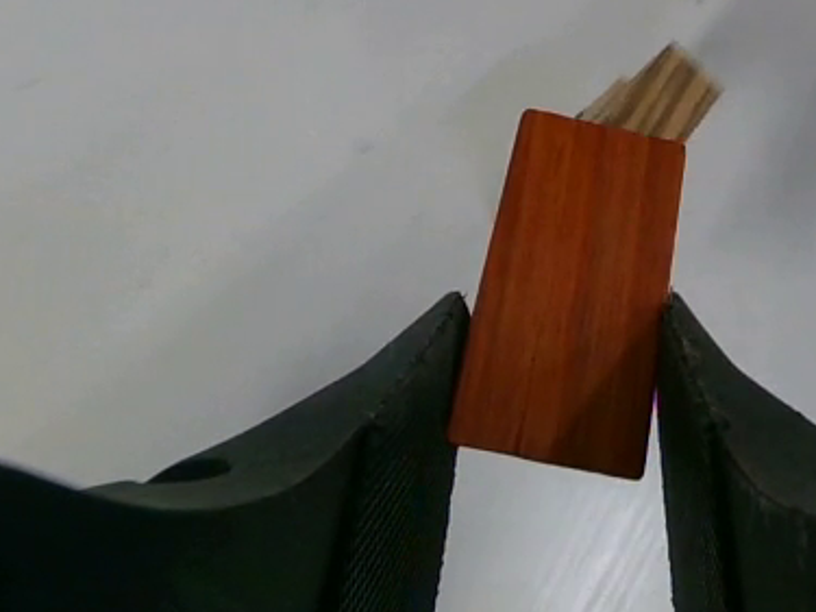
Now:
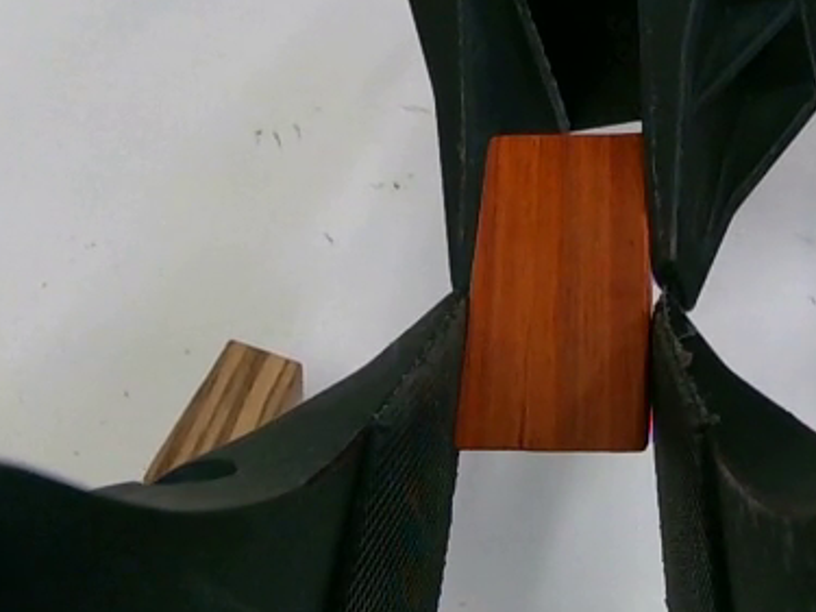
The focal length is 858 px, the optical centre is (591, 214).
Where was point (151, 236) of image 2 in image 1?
out of view
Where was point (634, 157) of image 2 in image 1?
moved
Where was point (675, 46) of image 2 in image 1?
moved
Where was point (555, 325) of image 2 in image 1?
moved
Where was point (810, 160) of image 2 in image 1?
out of view
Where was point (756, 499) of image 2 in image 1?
on the gripper
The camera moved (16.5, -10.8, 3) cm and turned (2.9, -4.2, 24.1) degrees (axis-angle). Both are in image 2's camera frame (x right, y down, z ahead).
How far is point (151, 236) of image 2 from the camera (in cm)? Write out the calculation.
Match in image 1: out of view, so can't triangulate
Estimated depth ≈ 44.5 cm
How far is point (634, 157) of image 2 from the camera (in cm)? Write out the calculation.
Match in image 1: it moved, so can't triangulate
Estimated depth ≈ 15.3 cm
